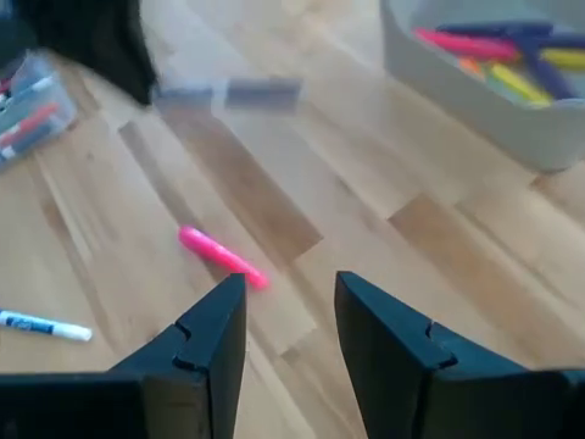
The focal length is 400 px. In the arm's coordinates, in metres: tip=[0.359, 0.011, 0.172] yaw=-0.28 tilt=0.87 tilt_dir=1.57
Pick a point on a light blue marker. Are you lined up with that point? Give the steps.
Light blue marker: at (10, 318)
Going straight down, the gripper lands at: (355, 363)
Error right in the image ≈ -0.280 m
Error up in the image ≈ 0.041 m
Image right, in the arm's axes = (cos(yaw), sin(yaw)) = (cos(-0.28), sin(-0.28)) = (0.961, -0.276)
Image up, in the arm's axes = (-sin(yaw), cos(yaw)) = (0.276, 0.961)
Move = error right × image right + error up × image up = -0.280 × (0.961, -0.276) + 0.041 × (0.276, 0.961) = (-0.258, 0.117) m
New position = tip + move = (0.359, 0.011) + (-0.258, 0.117) = (0.101, 0.128) m
Distance to move = √((-0.258)² + 0.117²) = 0.283 m
Lined up (within 0.02 m)? 0.283 ≥ 0.02, so no
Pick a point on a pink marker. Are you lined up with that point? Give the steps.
Pink marker: at (194, 239)
Going straight down, the gripper lands at: (355, 363)
Error right in the image ≈ -0.117 m
Error up in the image ≈ 0.098 m
Image right, in the arm's axes = (cos(yaw), sin(yaw)) = (cos(-0.28), sin(-0.28)) = (0.961, -0.276)
Image up, in the arm's axes = (-sin(yaw), cos(yaw)) = (0.276, 0.961)
Move = error right × image right + error up × image up = -0.117 × (0.961, -0.276) + 0.098 × (0.276, 0.961) = (-0.085, 0.126) m
New position = tip + move = (0.359, 0.011) + (-0.085, 0.126) = (0.274, 0.137) m
Distance to move = √((-0.085)² + 0.126²) = 0.152 m
Lined up (within 0.02 m)? 0.152 ≥ 0.02, so no
